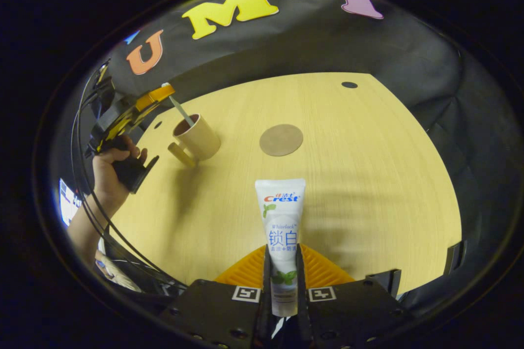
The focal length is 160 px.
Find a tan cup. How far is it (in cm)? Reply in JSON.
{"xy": [198, 137], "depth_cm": 29.7}
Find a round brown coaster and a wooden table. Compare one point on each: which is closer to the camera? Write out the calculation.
Round brown coaster: pixel (280, 140), depth: about 32.7 cm
Wooden table: pixel (364, 157), depth: about 27.4 cm
Depths: 27.4 < 32.7
Closer: wooden table
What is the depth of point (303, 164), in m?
0.291
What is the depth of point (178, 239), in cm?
27.5
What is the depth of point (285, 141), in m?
0.324
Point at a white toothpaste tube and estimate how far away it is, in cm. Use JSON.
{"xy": [281, 217], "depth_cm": 13.6}
